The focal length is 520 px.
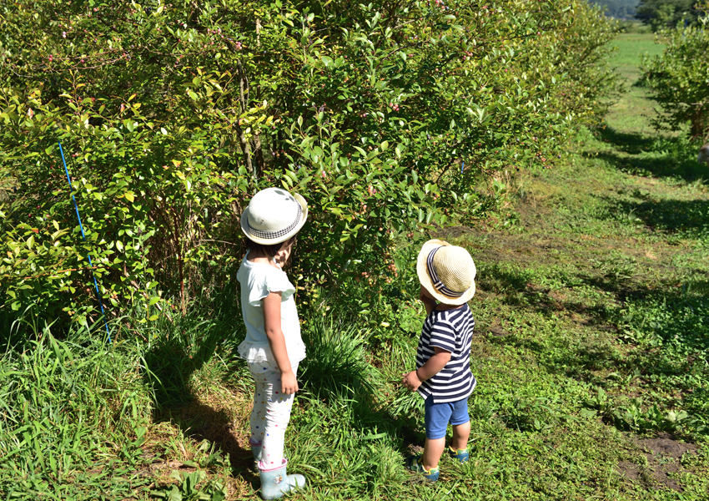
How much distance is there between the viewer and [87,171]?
2.94 metres

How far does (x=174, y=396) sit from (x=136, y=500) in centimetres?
72

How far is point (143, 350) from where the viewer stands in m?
3.08

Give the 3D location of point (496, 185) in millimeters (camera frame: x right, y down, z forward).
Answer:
(896, -407, 3260)

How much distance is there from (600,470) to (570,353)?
1.42 m

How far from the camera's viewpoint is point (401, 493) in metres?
2.70

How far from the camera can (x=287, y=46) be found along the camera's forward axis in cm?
347

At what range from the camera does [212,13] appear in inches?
132

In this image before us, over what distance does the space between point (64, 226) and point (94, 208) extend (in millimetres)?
316

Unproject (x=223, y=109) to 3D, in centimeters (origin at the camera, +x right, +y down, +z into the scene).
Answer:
(-87, -93, 344)

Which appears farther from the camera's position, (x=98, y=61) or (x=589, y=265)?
(x=589, y=265)

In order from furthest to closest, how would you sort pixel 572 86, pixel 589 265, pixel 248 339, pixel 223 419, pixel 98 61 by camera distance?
pixel 572 86, pixel 589 265, pixel 98 61, pixel 223 419, pixel 248 339

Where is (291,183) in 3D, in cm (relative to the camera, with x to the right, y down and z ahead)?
(-35, -37, 288)

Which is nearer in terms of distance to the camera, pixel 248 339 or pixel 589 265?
pixel 248 339

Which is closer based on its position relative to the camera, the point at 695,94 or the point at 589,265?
the point at 589,265

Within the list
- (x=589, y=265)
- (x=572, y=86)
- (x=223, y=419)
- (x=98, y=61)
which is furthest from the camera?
(x=572, y=86)

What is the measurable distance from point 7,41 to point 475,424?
4.99 meters

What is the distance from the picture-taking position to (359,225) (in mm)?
2812

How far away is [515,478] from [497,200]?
1.72m

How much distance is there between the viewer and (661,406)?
12.1 feet

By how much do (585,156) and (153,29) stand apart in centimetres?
1180

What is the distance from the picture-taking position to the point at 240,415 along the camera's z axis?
3082 millimetres

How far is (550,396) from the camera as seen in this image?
372cm
